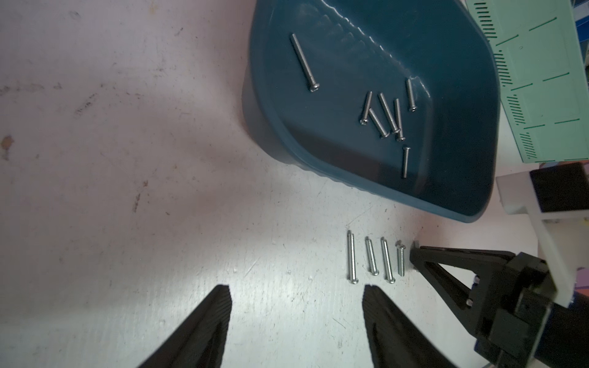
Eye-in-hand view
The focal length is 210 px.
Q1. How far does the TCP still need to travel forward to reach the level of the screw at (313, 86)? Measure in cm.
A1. 12.0

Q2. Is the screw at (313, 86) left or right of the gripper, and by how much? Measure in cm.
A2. 1.6 right

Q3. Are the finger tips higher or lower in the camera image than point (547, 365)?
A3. higher

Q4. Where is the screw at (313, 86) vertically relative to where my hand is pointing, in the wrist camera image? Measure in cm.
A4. 7.7 up

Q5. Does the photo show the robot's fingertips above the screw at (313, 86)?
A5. no

